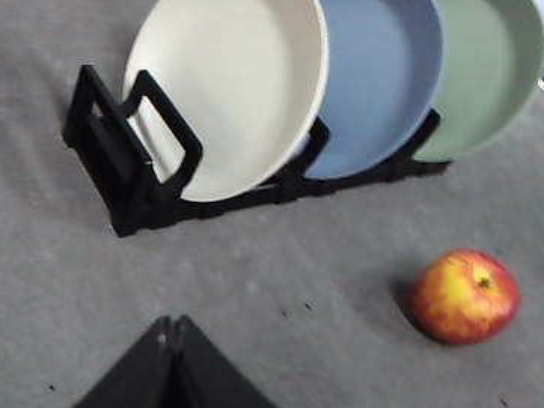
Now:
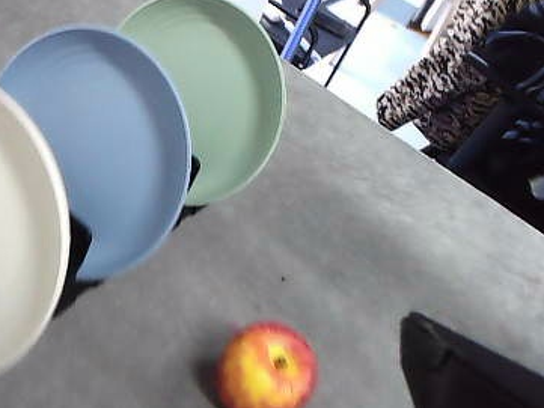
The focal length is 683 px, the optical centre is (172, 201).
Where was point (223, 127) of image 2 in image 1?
[472, 92]
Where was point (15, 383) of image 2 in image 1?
[235, 234]
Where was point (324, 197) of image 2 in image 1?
out of view
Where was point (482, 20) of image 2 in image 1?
out of view
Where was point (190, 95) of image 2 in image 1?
[446, 60]
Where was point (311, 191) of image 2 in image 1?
out of view
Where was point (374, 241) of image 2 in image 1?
out of view
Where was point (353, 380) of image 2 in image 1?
out of view
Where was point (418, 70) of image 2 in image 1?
out of view
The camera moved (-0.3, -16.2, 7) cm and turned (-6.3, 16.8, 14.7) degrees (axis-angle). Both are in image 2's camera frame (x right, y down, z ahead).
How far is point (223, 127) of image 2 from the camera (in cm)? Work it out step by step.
Match in image 1: (472, 92)
Lens distortion: small
Without the rotation = (472, 92) rotated by (6.3, -16.8, -14.7) degrees = (218, -21)
Shift in y = -21 - 127 = -148 px
Pixels from centre = -21 - 201 = -222 px
Depth = (focal length · move down - pixels from centre · move ahead) / shift = (683 · (-16.2) - (-222) · 7) / (-148) = (-11064.6 - (-1554)) / (-148) = -9510.6 / (-148) = 64.3 cm
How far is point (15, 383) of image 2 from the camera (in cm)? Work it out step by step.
Match in image 1: (235, 234)
Lens distortion: small
Without the rotation = (235, 234) rotated by (6.3, -16.8, -14.7) degrees = (31, 168)
Shift in y = 168 - 383 = -215 px
Pixels from centre = 168 - 201 = -33 px
Depth = (focal length · move down - pixels from centre · move ahead) / shift = (683 · (-16.2) - (-33) · 7) / (-215) = (-11064.6 - (-231)) / (-215) = -10833.6 / (-215) = 50.4 cm
